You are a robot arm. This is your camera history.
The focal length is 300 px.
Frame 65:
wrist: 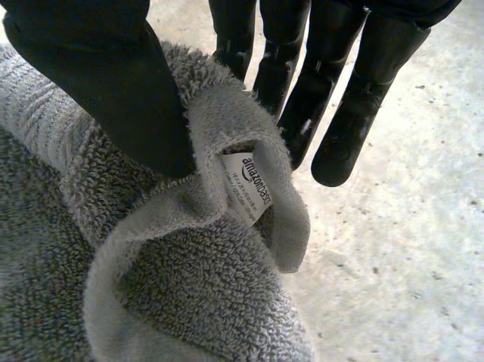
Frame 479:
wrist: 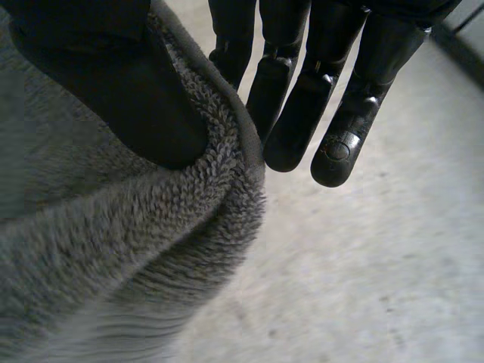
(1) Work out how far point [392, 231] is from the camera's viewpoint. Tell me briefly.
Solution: The depth is 0.712 m.
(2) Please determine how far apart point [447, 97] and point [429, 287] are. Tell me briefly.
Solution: roughly 0.708 m
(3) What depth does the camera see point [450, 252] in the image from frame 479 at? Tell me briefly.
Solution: 0.740 m, roughly.
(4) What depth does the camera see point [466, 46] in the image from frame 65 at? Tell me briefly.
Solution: That's 0.816 m.
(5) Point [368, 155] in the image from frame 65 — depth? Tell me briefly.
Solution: It's roughly 0.643 m from the lens.
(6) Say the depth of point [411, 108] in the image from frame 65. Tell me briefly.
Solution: It's about 0.708 m away.
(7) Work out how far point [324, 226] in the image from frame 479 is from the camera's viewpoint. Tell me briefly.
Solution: I'd say 0.663 m.
